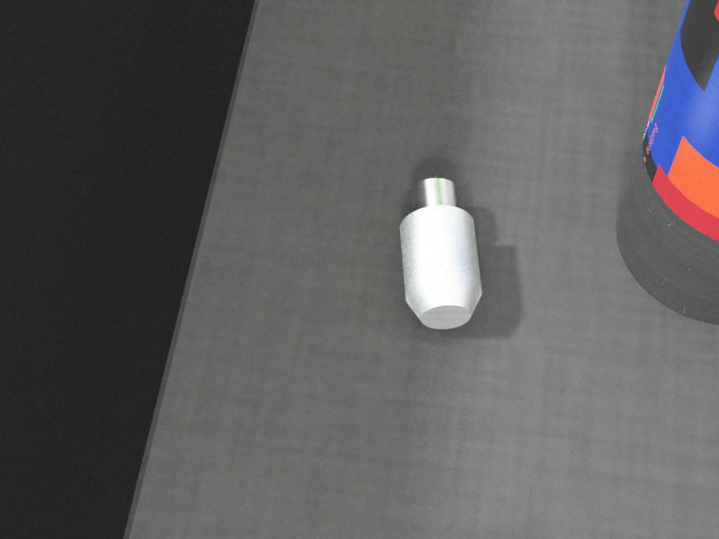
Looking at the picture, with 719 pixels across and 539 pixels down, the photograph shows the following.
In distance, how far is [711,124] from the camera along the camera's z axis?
11.38 inches

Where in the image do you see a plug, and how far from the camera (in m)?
(439,255), 0.337 m

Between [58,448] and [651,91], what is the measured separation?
244 millimetres

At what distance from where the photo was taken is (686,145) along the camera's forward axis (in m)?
0.302

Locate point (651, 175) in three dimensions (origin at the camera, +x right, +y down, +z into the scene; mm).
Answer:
(77, -25, 326)

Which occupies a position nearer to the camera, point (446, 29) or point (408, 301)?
point (408, 301)

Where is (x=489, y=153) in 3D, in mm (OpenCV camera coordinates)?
(40, -36, 381)

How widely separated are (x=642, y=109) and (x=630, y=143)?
0.048 feet

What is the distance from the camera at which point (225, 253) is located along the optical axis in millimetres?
362

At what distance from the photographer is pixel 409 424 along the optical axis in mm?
334

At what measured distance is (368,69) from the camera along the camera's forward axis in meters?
0.398

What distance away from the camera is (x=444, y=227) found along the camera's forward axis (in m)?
0.341

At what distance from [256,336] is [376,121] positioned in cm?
8.4

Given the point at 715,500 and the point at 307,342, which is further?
the point at 307,342

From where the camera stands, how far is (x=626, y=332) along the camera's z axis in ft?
1.144

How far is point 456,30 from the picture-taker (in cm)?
40.7

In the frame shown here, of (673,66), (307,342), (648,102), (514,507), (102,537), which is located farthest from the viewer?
(102,537)

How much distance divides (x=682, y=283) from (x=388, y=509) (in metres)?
0.102
